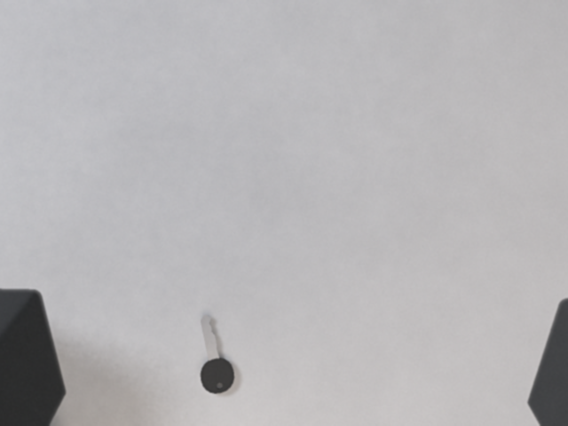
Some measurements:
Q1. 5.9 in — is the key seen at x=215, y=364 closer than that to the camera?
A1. no

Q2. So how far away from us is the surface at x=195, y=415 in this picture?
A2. 12.8 in

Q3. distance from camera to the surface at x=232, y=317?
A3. 13.4 in

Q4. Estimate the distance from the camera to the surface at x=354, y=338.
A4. 13.8 in

